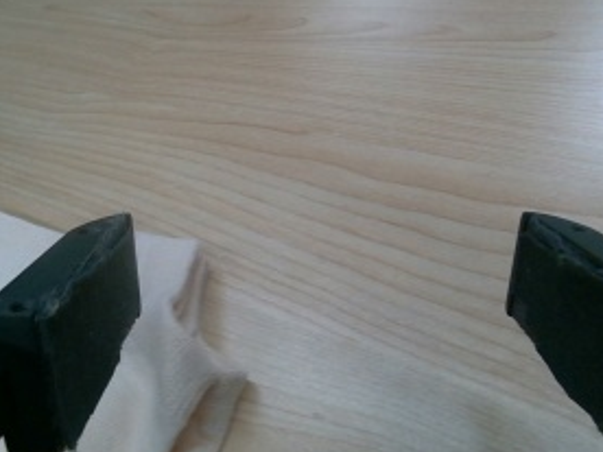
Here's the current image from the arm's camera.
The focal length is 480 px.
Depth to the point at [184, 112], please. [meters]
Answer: About 0.247 m.
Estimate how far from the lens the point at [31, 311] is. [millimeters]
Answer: About 63 mm.
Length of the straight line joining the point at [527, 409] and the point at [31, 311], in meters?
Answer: About 0.121 m.
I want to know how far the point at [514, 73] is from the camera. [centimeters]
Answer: About 21.3 cm.
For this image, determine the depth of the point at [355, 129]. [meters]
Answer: About 0.211 m.
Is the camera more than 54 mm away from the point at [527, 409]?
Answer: Yes.
